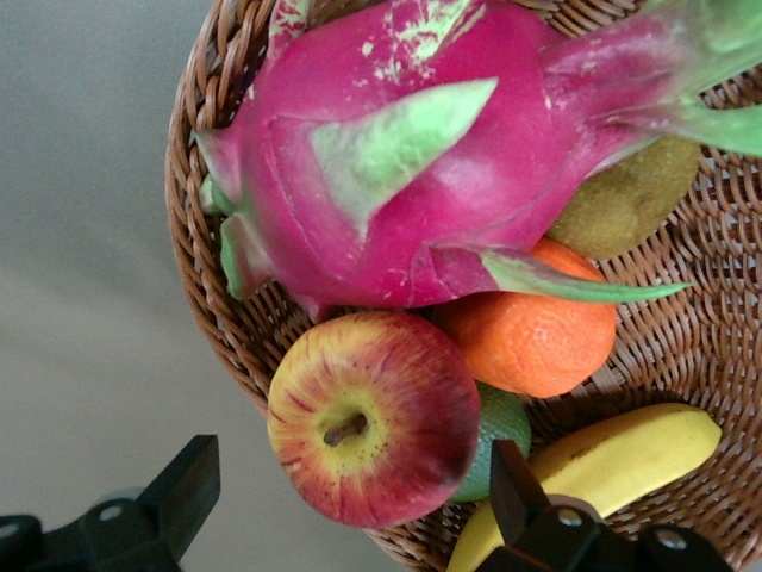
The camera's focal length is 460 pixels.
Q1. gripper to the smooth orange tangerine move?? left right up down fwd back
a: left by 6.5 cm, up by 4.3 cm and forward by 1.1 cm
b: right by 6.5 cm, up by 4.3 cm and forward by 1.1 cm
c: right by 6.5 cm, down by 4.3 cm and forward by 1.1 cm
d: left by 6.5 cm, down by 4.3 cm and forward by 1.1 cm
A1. b

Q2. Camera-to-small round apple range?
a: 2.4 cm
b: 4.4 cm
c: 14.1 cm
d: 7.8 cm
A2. c

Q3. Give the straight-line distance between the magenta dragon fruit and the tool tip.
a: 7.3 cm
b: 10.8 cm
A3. b

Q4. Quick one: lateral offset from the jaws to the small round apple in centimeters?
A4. Right by 0.7 cm.

